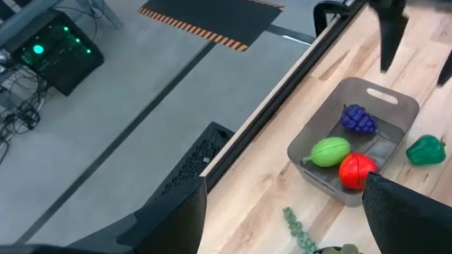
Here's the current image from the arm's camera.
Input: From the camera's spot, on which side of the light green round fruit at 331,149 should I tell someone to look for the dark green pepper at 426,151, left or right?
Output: right
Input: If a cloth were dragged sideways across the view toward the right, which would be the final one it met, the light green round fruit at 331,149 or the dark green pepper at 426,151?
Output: the dark green pepper
